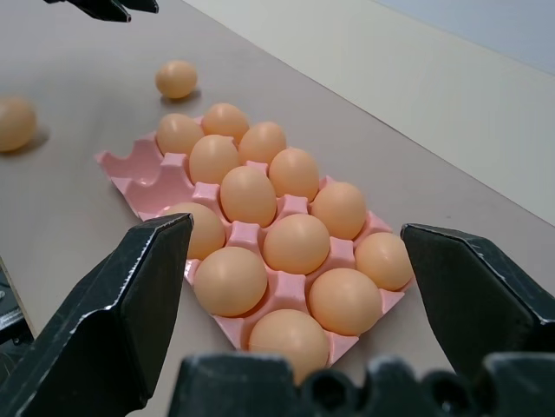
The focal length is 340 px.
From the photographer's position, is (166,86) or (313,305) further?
(166,86)

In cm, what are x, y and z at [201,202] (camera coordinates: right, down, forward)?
(-5.0, -0.2, 23.9)

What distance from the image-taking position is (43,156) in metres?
0.302

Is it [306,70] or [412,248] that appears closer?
[412,248]

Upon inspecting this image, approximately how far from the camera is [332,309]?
0.192 metres

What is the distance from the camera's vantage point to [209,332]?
212 millimetres

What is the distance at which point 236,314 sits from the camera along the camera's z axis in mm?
189

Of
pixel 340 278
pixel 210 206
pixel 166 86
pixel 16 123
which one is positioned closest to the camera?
pixel 340 278

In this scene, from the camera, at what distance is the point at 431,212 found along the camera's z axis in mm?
301

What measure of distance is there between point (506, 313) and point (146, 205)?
0.238 metres

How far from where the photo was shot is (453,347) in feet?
0.257

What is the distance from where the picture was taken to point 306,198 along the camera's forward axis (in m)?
0.252

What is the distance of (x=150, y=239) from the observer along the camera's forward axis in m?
0.072

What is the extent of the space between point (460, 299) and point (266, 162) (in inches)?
8.57

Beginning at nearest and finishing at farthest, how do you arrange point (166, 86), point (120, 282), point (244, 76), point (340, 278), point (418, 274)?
point (120, 282), point (418, 274), point (340, 278), point (166, 86), point (244, 76)

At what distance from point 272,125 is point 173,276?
0.227m

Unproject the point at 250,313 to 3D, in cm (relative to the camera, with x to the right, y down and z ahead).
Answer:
(-1.3, 6.2, 19.8)

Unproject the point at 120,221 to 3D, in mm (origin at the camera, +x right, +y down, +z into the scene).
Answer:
(-118, 13, 263)

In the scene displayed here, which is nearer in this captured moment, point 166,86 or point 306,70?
point 166,86

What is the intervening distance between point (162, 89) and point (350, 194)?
0.242 m

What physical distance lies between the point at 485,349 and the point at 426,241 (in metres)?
0.029

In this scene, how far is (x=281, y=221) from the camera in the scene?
0.732 ft

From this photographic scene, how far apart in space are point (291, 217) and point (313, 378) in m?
0.171
